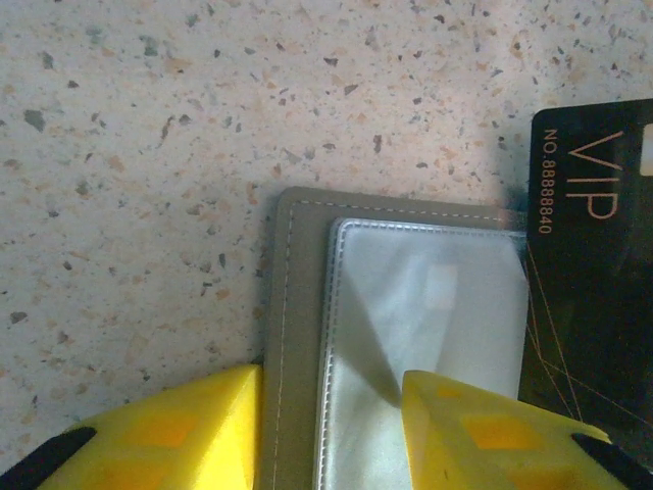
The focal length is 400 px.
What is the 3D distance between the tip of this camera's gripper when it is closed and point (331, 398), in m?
0.002

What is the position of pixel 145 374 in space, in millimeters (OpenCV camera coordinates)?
(-40, 29, 87)

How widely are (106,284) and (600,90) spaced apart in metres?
0.138

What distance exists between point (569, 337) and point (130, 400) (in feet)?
0.338

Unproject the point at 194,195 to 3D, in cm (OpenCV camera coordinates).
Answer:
(-2.9, -1.1, 8.7)

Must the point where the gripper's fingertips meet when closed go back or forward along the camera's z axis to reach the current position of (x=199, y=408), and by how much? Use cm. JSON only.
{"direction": "back", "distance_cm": 2.3}

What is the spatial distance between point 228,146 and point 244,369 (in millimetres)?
49

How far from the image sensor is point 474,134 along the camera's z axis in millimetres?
103

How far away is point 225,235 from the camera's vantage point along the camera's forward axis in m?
0.089

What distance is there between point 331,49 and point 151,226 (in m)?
0.057

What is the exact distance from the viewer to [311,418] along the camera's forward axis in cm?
9.4

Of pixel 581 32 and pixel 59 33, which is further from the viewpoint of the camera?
pixel 581 32

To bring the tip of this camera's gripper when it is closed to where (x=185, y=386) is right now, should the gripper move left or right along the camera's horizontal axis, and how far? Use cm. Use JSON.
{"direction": "left", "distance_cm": 2.9}

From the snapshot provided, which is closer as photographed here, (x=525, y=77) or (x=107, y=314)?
(x=107, y=314)

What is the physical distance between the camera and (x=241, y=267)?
3.56 inches

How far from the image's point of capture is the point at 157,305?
0.087m

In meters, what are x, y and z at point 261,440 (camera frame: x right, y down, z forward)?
(-0.015, 0.046, 0.092)

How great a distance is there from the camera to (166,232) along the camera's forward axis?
0.283 feet

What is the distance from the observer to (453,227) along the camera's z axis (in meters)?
0.097

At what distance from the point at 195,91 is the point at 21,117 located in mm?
34

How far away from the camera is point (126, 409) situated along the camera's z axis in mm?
69

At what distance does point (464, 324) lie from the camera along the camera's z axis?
0.322ft

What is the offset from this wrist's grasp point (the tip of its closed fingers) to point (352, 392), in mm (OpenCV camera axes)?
(5, 1, 1)

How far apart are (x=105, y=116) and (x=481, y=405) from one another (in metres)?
0.093

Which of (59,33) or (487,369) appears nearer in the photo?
(59,33)
